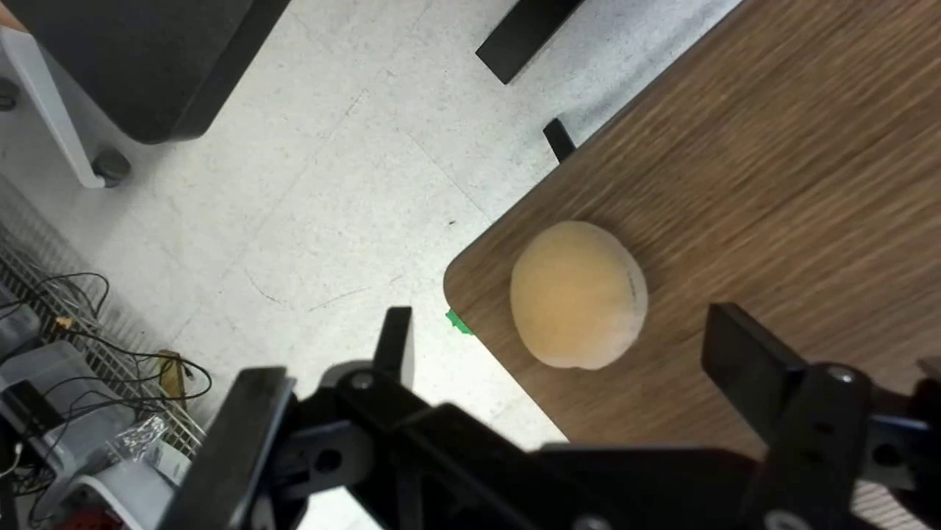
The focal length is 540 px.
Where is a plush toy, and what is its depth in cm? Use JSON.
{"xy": [578, 294], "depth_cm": 17.8}
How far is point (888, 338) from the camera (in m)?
0.186
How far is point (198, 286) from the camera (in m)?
1.246
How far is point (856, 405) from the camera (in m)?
0.097
